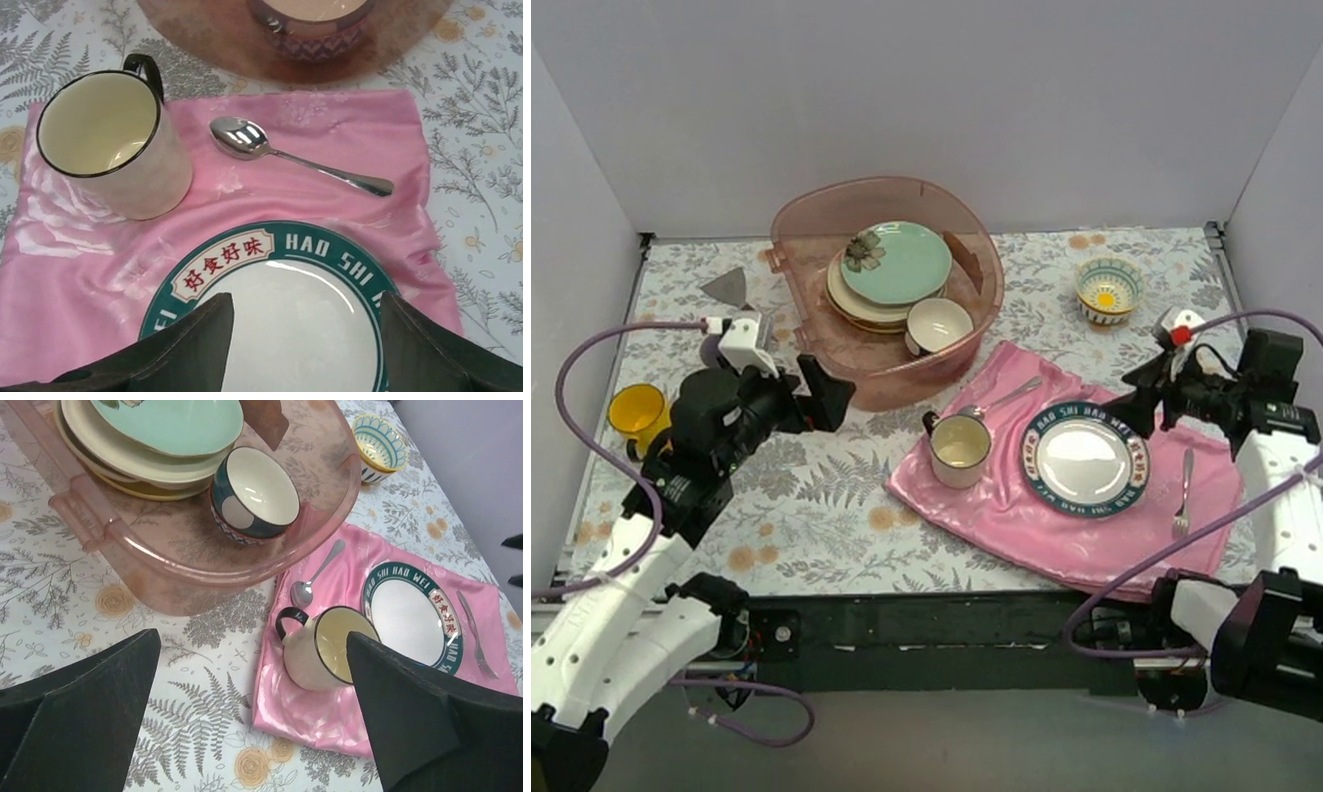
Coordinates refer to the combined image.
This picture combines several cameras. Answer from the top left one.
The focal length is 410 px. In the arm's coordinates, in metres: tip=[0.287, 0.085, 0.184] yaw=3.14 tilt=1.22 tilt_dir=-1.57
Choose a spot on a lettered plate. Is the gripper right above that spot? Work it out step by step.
Lettered plate: at (298, 358)
Going straight down, the gripper lands at: (313, 350)
Gap right in the image ≈ -0.010 m
Gap up in the image ≈ -0.005 m
Image right, in the arm's axes = (cos(yaw), sin(yaw)) = (cos(3.14), sin(3.14)) = (-1.000, 0.002)
Image up, in the arm's axes = (-sin(yaw), cos(yaw)) = (-0.002, -1.000)
Move = gap right × image right + gap up × image up = -0.010 × (-1.000, 0.002) + (-0.005) × (-0.002, -1.000) = (0.010, 0.005) m
Target = tip + move = (0.287, 0.085) + (0.010, 0.005) = (0.297, 0.090) m
Distance to move = √(0.010² + 0.005²) = 0.011 m
Lined up (within 0.02 m)? 0.011 < 0.02, so yes
